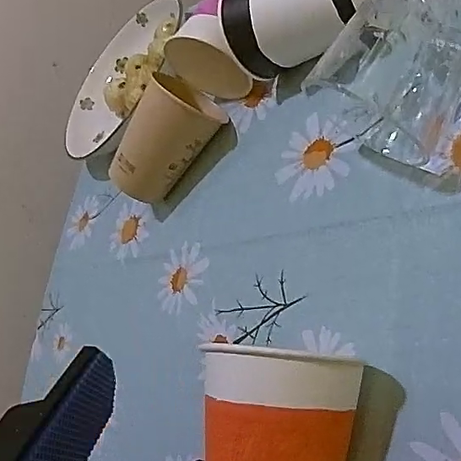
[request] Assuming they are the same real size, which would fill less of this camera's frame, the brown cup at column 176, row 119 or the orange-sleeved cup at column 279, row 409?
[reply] the brown cup
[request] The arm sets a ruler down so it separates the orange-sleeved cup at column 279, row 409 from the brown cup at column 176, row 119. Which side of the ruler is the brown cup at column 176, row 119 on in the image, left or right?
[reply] left
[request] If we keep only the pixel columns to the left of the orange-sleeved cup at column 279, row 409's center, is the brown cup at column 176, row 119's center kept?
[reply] yes
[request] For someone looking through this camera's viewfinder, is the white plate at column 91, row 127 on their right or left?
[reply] left
